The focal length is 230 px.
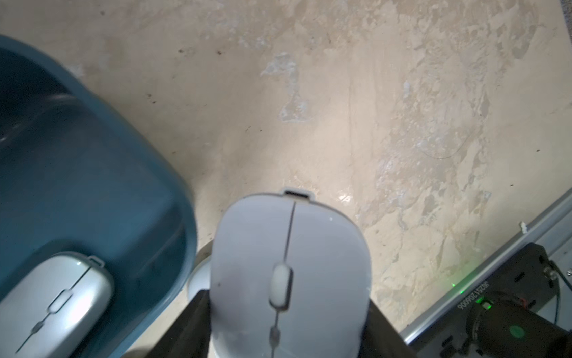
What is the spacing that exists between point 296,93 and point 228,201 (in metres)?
0.101

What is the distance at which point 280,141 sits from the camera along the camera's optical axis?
19.1 centimetres

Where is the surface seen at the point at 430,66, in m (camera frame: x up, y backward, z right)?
(0.101, -0.215, 0.138)

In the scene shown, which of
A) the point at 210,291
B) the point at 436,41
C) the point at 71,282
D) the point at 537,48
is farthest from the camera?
the point at 537,48

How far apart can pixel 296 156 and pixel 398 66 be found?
124 millimetres

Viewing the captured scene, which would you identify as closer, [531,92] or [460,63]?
[460,63]

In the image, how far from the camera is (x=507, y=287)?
0.878 feet

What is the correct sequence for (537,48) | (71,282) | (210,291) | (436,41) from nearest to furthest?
(210,291), (71,282), (436,41), (537,48)

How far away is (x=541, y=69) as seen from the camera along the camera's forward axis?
249 mm

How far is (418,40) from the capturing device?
8.21 inches

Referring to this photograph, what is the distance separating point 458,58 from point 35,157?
0.360 meters

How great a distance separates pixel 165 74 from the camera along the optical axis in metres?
0.164

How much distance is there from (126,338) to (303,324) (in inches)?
5.10

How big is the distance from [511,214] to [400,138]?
0.564 ft

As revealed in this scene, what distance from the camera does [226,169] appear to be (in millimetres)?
184

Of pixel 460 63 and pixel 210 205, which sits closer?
pixel 210 205

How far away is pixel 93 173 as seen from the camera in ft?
0.527

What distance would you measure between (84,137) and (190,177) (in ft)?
0.243

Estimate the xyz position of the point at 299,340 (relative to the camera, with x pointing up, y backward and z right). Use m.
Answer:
(-0.049, -0.076, 0.004)

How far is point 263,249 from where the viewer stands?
78 millimetres

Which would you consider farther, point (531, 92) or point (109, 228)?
point (531, 92)

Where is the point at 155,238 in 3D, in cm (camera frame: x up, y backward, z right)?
(-4.4, -17.8, -10.3)

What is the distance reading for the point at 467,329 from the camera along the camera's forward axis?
0.865ft
